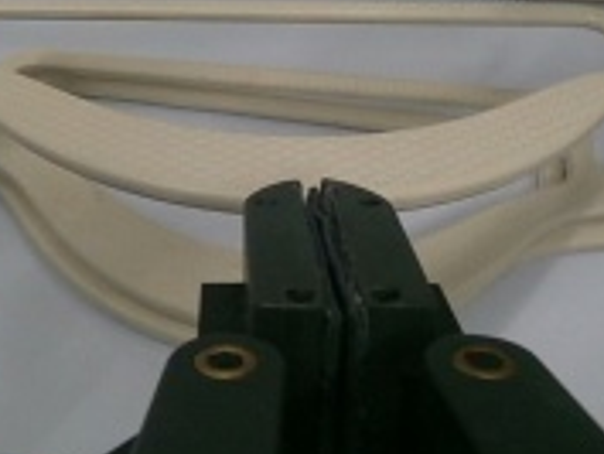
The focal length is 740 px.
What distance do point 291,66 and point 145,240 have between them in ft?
0.215

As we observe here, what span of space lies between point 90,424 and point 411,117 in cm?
11.2

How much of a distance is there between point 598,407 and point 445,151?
9.1 centimetres

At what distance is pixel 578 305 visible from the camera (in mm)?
183

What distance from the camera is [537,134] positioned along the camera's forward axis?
12.1 cm

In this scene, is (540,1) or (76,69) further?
(540,1)

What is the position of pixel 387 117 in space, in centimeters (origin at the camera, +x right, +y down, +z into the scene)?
(2.2, -2.9, 20.0)

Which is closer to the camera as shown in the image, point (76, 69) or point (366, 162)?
point (366, 162)

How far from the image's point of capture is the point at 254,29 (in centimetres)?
20.9

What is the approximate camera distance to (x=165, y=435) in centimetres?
6.2

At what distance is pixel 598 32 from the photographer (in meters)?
0.217

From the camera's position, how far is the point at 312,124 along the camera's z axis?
199mm

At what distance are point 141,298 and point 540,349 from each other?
9.3 cm

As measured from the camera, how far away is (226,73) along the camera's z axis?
200 millimetres

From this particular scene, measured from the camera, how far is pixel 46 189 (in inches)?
7.00

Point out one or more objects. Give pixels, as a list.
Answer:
- top hanger (230, 158)

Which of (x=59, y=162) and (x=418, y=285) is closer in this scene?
(x=418, y=285)

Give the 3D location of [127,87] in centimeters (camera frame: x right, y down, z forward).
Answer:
(-4.8, -3.8, 19.7)
